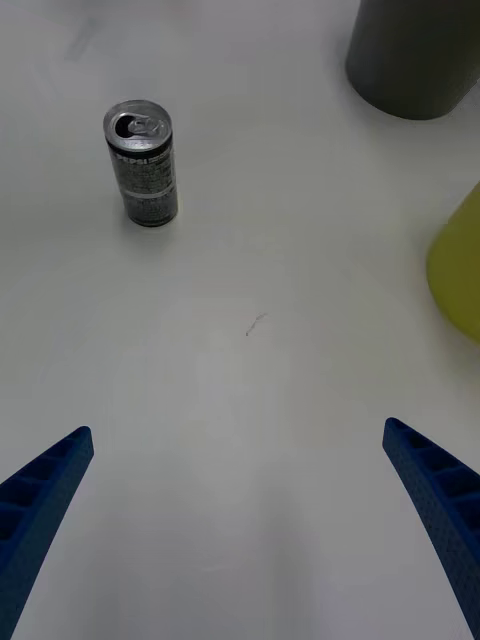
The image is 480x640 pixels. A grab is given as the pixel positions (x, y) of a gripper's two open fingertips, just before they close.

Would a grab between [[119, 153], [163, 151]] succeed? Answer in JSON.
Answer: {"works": false, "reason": "too_narrow"}

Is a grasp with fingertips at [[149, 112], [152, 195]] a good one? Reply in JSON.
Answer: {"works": true}

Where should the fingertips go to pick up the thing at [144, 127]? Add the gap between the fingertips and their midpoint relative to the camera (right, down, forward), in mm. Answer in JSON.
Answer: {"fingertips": [[95, 155], [185, 149]], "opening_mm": 72, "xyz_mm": [-77, -139, 320]}

